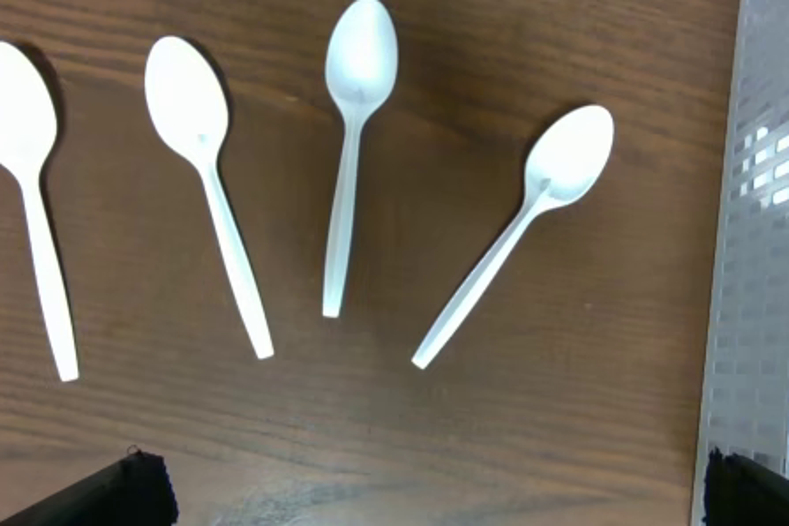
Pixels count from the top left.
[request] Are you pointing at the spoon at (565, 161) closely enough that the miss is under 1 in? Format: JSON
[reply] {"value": false}
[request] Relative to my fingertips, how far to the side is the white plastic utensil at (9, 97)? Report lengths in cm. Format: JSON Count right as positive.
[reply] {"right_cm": -21.1}
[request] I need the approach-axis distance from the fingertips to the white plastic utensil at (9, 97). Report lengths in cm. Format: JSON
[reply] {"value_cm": 22.4}
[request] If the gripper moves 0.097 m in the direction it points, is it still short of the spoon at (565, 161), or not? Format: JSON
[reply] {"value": true}
